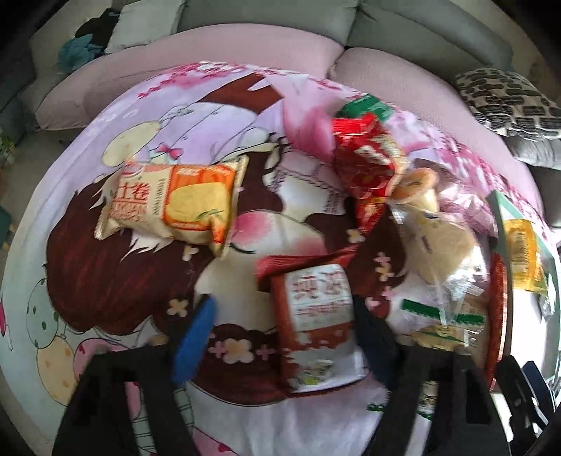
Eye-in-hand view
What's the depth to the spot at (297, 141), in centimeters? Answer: 17.4 centimeters
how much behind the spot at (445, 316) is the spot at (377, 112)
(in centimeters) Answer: 9.0 centimeters
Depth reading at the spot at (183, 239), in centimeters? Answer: 12.7 centimeters
